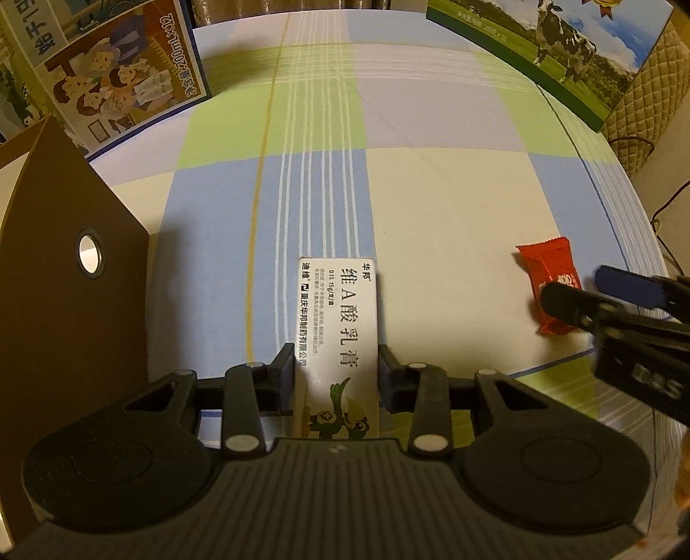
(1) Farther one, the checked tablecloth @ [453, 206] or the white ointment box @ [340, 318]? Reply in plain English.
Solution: The checked tablecloth lies farther out.
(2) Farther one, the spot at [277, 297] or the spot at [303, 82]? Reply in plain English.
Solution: The spot at [303, 82] lies farther out.
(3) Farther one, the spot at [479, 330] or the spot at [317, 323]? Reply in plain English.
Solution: The spot at [479, 330] lies farther out.
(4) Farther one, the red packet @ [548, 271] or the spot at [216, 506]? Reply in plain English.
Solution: The red packet @ [548, 271] lies farther out.
